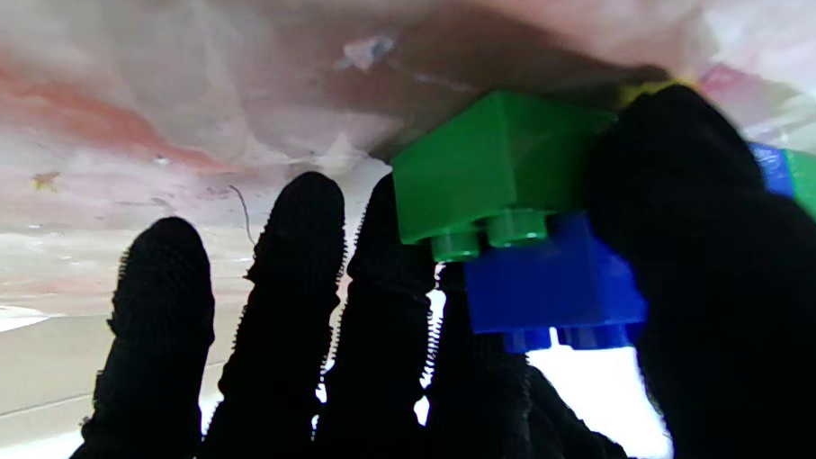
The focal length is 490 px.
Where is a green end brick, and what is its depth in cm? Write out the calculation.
Location: (486, 175)
Edge pixels: (397, 197), (588, 148)
Apparent size = √((588 − 397)² + (197 − 148)²) = 197 px
Physical size ≈ 3.5 cm
Depth = focal length × physical size / apparent size = 490 × 3.5 / 197 = 8.7 cm
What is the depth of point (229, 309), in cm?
41.0
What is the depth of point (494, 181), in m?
0.079
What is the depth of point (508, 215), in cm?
7.9
